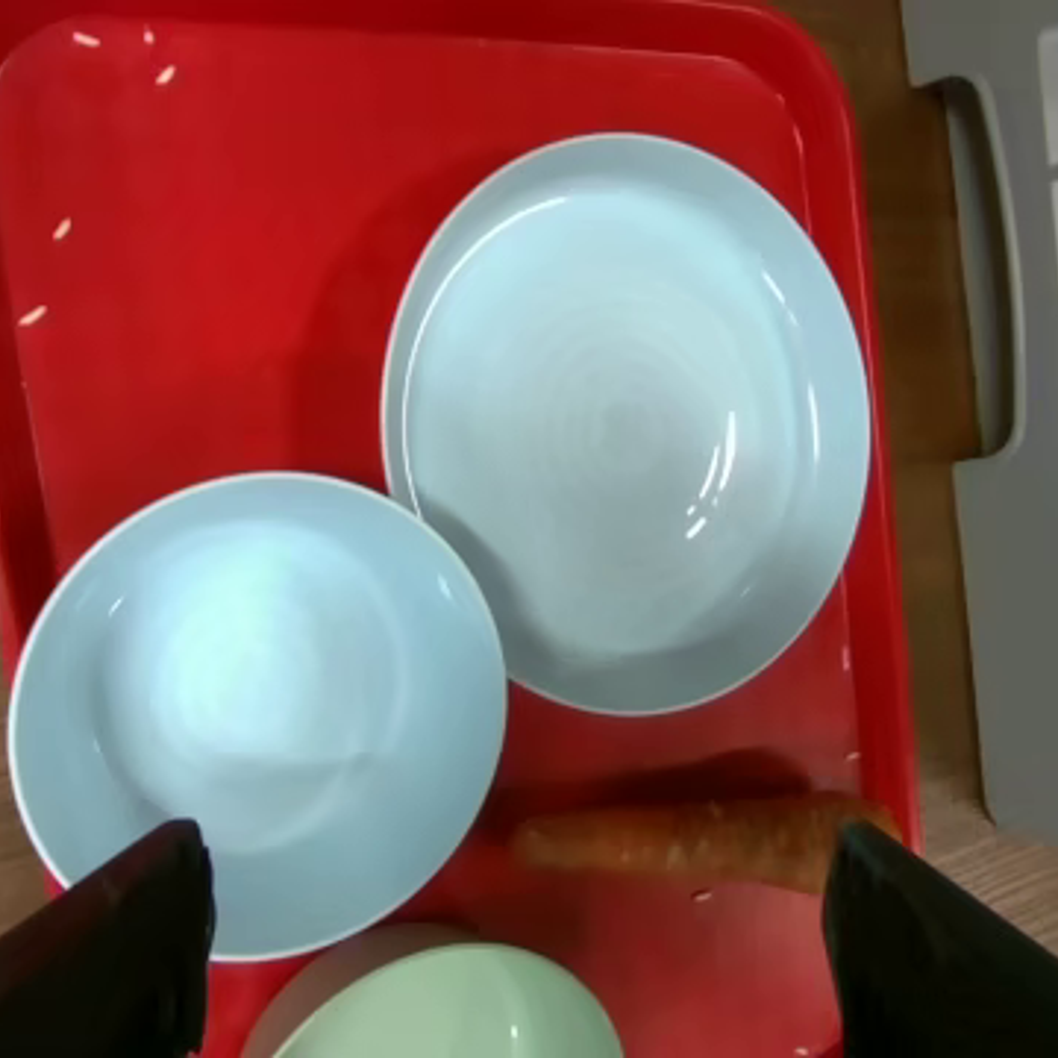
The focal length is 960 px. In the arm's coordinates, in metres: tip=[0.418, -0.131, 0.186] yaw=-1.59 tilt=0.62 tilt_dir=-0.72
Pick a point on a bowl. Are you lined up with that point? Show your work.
Bowl: at (263, 692)
Going straight down, the gripper lands at: (239, 647)
Offset right in the image ≈ 0.007 m
Offset up in the image ≈ -0.014 m
Image right, in the arm's axes = (cos(yaw), sin(yaw)) = (cos(-1.59), sin(-1.59)) = (-0.019, -1.000)
Image up, in the arm's axes = (-sin(yaw), cos(yaw)) = (1.000, -0.019)
Move = offset right · image right + offset up · image up = 0.007 · (-0.019, -1.000) + (-0.014) · (1.000, -0.019) = (-0.014, -0.007) m
Goal = tip + move = (0.418, -0.131) + (-0.014, -0.007) = (0.404, -0.138) m
Distance to move = √((-0.014)² + (-0.007)²) = 0.016 m
Lined up (within 0.02 m)? 0.016 < 0.02, so yes
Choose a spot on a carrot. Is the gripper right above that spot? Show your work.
Carrot: at (765, 841)
Going straight down, the gripper lands at: (239, 647)
Offset right in the image ≈ 0.170 m
Offset up in the image ≈ -0.071 m
Image right, in the arm's axes = (cos(yaw), sin(yaw)) = (cos(-1.59), sin(-1.59)) = (-0.019, -1.000)
Image up, in the arm's axes = (-sin(yaw), cos(yaw)) = (1.000, -0.019)
Move = offset right · image right + offset up · image up = 0.170 · (-0.019, -1.000) + (-0.071) · (1.000, -0.019) = (-0.074, -0.169) m
Goal = tip + move = (0.418, -0.131) + (-0.074, -0.169) = (0.344, -0.300) m
Distance to move = √((-0.074)² + (-0.169)²) = 0.184 m
Lined up (within 0.02 m)? 0.184 ≥ 0.02, so no
